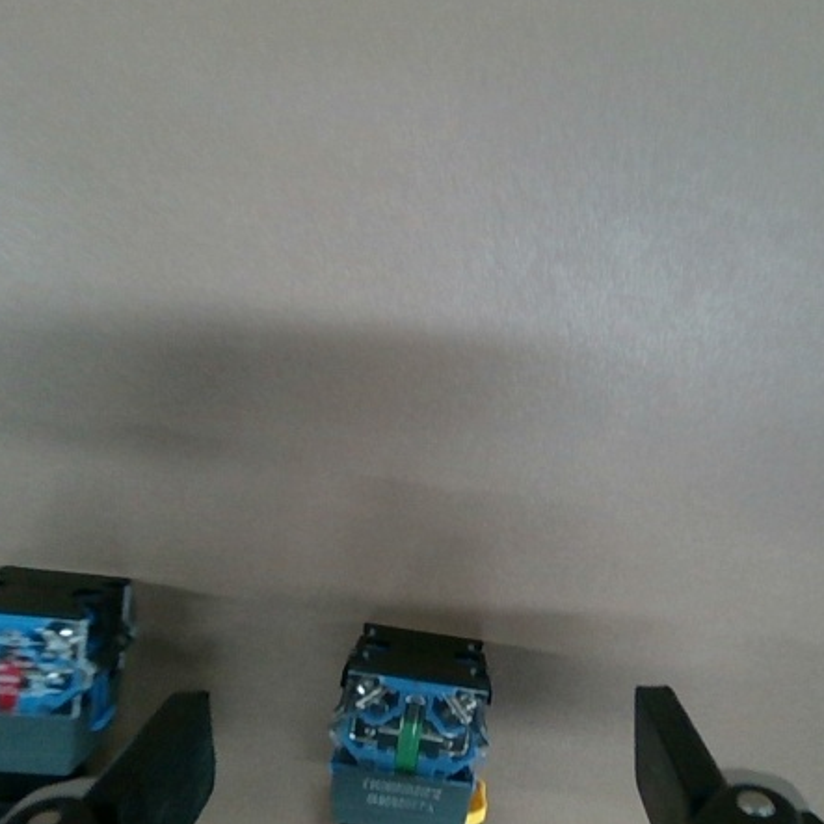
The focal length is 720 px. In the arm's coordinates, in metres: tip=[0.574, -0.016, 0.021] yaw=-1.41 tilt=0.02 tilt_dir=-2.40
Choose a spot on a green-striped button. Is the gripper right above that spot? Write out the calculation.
Green-striped button: pixel (412, 743)
Where the gripper would land: (424, 689)
Error right in the image ≈ -0.003 m
Error up in the image ≈ -0.013 m
Image right, in the arm's axes = (cos(yaw), sin(yaw)) = (cos(-1.41), sin(-1.41)) = (0.160, -0.987)
Image up, in the arm's axes = (-sin(yaw), cos(yaw)) = (0.987, 0.160)
Move = error right * image right + error up * image up = -0.003 * (0.160, -0.987) + (-0.013) * (0.987, 0.160) = (-0.013, 0.001) m
New position = tip + move = (0.574, -0.016) + (-0.013, 0.001) = (0.561, -0.015) m
Length of the move = sqrt((-0.013)^2 + 0.001^2) = 0.013 m
Lined up (within 0.02 m)? 0.013 < 0.02, so yes
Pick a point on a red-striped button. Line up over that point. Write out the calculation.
Red-striped button: pixel (13, 681)
Where the gripper would land: (424, 689)
Error right in the image ≈ -0.093 m
Error up in the image ≈ 0.006 m
Image right, in the arm's axes = (cos(yaw), sin(yaw)) = (cos(-1.41), sin(-1.41)) = (0.160, -0.987)
Image up, in the arm's axes = (-sin(yaw), cos(yaw)) = (0.987, 0.160)
Move = error right * image right + error up * image up = -0.093 * (0.160, -0.987) + 0.006 * (0.987, 0.160) = (-0.009, 0.093) m
New position = tip + move = (0.574, -0.016) + (-0.009, 0.093) = (0.565, 0.077) m
Length of the move = sqrt((-0.009)^2 + 0.093^2) = 0.093 m
Already lined up (within 0.02 m)? 0.093 >= 0.02, so no
